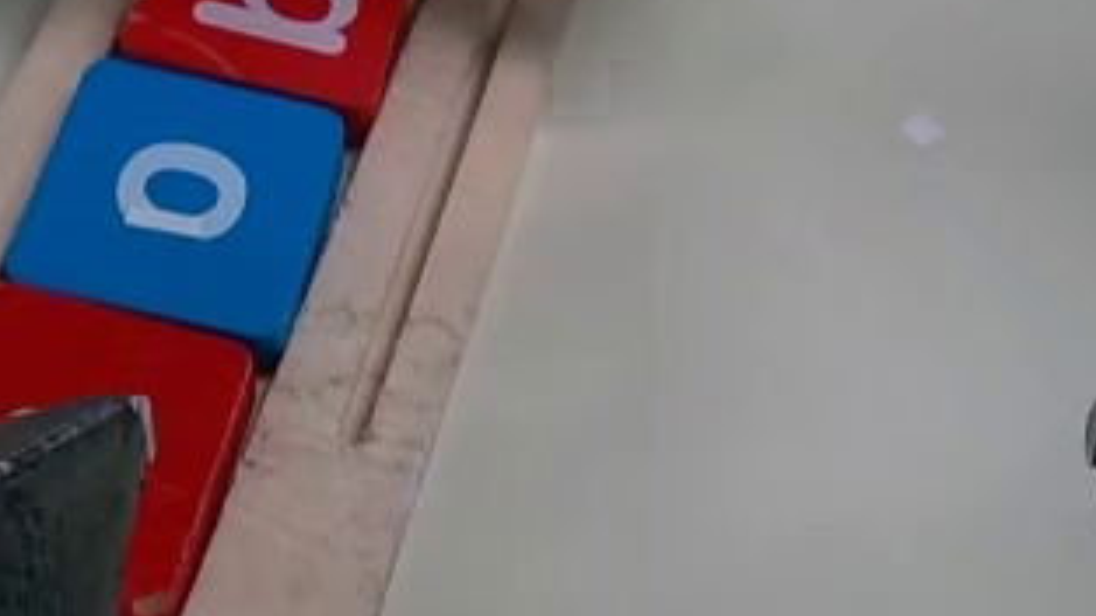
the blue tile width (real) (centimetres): 3.2
